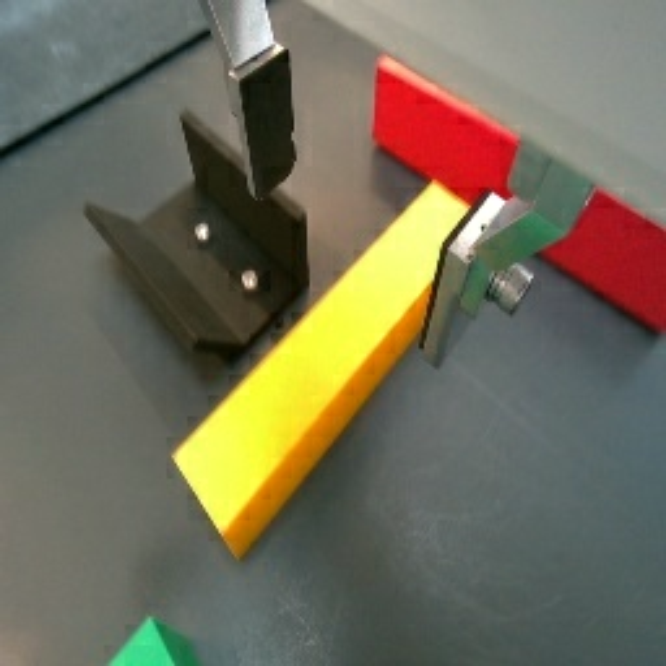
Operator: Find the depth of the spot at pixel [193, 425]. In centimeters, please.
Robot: About 23.0 centimetres
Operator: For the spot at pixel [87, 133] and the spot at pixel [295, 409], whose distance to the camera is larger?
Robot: The spot at pixel [87, 133]
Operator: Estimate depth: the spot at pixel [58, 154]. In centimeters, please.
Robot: About 34.5 centimetres
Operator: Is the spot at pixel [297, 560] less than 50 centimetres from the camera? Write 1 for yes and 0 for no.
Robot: 1
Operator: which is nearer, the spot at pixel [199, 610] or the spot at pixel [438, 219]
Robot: The spot at pixel [199, 610]
